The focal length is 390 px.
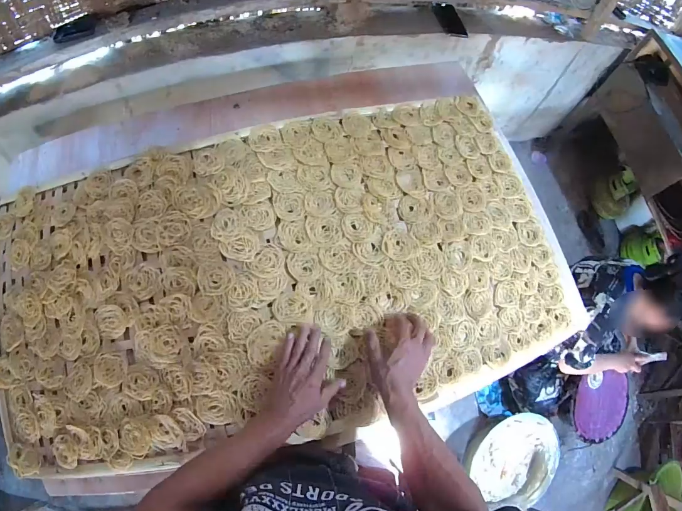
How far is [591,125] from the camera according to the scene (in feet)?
5.484

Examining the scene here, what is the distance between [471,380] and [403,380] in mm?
183

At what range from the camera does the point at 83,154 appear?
67.7 centimetres

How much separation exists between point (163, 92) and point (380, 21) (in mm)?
597

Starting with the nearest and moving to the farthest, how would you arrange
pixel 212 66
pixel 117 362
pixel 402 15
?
1. pixel 117 362
2. pixel 212 66
3. pixel 402 15

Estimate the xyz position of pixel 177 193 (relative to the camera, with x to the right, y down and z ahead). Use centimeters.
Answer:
(-30.4, -11.3, 66.5)

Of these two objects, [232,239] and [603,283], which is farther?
[603,283]

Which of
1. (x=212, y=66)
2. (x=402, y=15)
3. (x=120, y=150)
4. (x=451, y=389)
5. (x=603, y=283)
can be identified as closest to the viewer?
(x=451, y=389)

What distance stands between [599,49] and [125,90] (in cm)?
166.9

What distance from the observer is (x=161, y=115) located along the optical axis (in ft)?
2.419

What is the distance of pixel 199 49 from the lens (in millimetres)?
751

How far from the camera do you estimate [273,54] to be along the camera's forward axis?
806 millimetres

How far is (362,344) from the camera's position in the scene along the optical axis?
64.1 cm

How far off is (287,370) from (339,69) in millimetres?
782

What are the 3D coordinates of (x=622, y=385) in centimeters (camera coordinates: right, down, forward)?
(113.3, 53.7, 117.0)

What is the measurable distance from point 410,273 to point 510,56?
92.9 centimetres

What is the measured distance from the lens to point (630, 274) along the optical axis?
0.926 meters

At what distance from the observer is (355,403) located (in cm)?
61.1

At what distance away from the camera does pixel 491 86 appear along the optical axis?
124.7cm

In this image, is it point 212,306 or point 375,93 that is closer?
point 212,306

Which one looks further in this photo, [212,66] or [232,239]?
[212,66]

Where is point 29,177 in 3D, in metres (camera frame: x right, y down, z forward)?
(-0.664, -0.156, 0.612)

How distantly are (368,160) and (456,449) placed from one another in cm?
106.4
